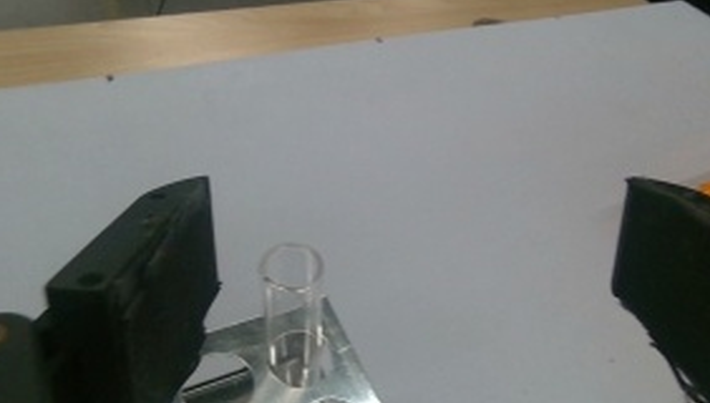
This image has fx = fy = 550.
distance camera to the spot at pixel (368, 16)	49.9cm
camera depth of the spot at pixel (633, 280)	9.6cm
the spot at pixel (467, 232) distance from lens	30.2cm
